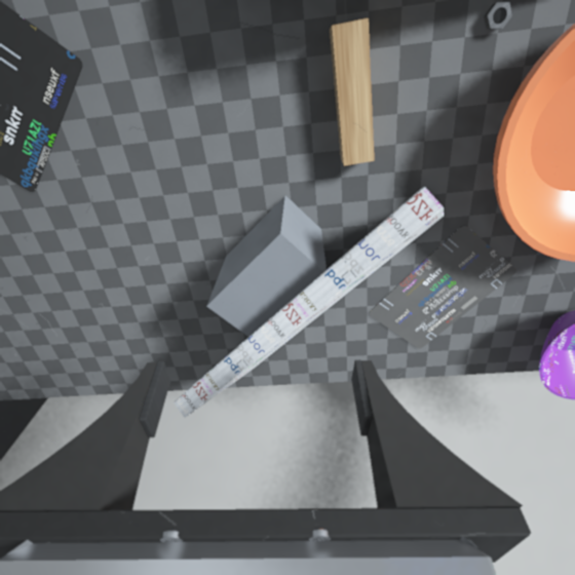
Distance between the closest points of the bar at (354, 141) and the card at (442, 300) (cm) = 7
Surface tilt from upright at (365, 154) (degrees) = 90
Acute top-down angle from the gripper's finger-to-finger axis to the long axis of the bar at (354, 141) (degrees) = 81
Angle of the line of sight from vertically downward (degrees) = 31
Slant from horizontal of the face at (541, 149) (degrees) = 0
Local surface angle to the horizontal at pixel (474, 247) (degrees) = 0
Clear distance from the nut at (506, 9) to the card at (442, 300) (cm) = 10
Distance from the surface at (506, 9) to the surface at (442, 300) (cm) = 16
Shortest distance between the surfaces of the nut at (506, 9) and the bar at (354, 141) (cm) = 6
